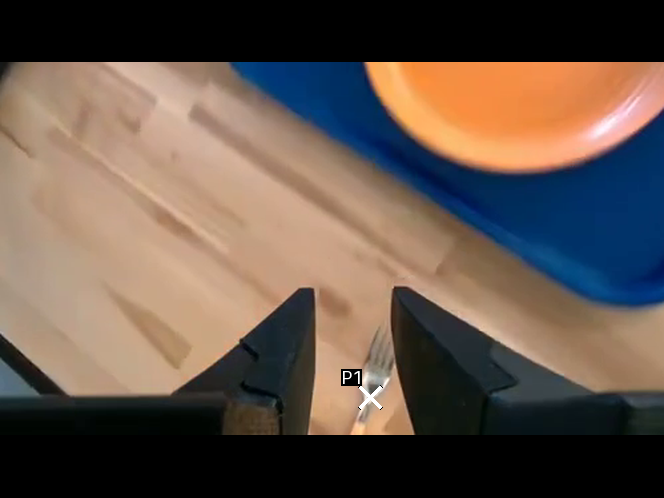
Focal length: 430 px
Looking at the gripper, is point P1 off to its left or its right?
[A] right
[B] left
[A]
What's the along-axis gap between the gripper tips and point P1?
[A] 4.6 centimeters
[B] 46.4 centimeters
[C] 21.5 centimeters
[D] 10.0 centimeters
[C]
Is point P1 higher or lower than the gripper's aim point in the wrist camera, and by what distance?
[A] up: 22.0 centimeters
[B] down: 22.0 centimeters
[B]
